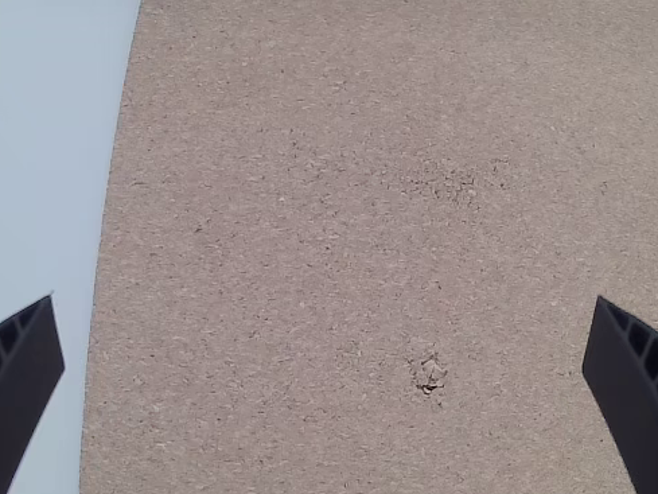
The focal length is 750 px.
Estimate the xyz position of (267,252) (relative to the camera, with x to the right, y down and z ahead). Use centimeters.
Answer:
(-2.2, 0.2, 26.3)

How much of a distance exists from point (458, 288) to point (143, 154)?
126 mm

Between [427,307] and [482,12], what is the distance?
0.129 metres

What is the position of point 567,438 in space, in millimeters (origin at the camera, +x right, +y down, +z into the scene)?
(87, 70, 252)

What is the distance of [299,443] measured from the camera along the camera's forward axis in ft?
0.807

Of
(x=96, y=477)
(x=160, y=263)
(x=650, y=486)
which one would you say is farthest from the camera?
(x=160, y=263)

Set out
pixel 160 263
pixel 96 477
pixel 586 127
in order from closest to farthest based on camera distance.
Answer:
1. pixel 96 477
2. pixel 160 263
3. pixel 586 127

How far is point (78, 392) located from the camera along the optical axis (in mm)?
248

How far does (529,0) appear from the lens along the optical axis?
0.980 feet

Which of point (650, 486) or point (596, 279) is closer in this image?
point (650, 486)

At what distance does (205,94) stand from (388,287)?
0.101 m

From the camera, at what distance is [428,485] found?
24.5 centimetres

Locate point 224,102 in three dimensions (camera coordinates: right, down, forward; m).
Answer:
(-0.040, -0.055, 0.277)

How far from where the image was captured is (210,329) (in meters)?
0.254

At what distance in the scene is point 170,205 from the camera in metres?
0.265

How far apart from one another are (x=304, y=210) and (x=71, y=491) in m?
0.134

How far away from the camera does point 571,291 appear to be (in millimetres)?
265

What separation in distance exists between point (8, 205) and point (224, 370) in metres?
0.106

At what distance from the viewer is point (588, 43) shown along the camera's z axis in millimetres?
295

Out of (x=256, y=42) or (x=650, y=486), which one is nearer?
(x=650, y=486)

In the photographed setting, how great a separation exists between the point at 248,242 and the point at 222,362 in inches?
1.71

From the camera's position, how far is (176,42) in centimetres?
28.2
